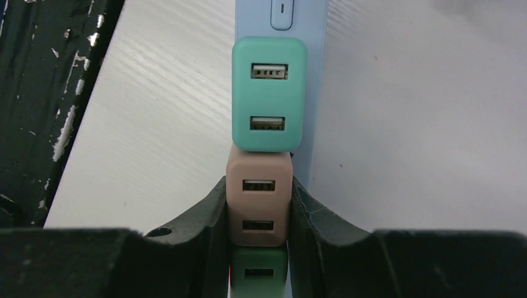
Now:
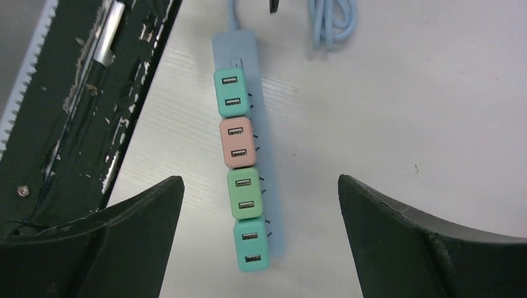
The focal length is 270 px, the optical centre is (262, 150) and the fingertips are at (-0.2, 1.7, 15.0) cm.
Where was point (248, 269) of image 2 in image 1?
out of view
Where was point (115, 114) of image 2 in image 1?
[67, 44]
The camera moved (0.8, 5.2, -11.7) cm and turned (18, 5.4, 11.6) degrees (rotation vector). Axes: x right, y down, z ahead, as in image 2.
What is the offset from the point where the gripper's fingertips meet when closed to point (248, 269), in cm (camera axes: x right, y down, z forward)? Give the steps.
Match in image 1: out of view, so can't triangulate
Depth by eye: about 21.4 cm
Right of the camera: about -1.1 cm
Down from the camera: about 9.6 cm
Offset = (right, down, depth) - fingertips = (-1.1, 9.6, 21.4) - (-0.2, 1.7, 15.0) = (-0.9, 7.9, 6.4) cm
Between the fingers? no
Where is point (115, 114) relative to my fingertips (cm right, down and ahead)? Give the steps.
Match in image 1: (67, 44)
Lens distortion: small
With the camera's turn undone = (67, 44) rotated by (-18, -5.4, -11.6) degrees = (27, 173)
Disparity in x = 27 - 115 = -88 px
Pixels from centre = 27 - 262 = -235 px
Depth = (focal length * move right - pixels from centre * move ahead) / disparity = (270 * 0.8 - (-235) * (-11.7)) / (-88) = (216 - 2749.5) / (-88) = -2533.5 / (-88) = 28.8 cm
Right of the camera = (x - centre x) * depth / focal length = (115 - 262) * 28.8 / 270 = -15.7 cm
Down from the camera = (y - centre y) * depth / focal length = (114 - 150) * 28.8 / 270 = -3.8 cm
Offset = (right, down, depth) - fingertips = (-15.7, -3.8, 28.8) - (-0.2, 1.7, 15.0) = (-15.5, -5.5, 13.8) cm
Between the fingers? no
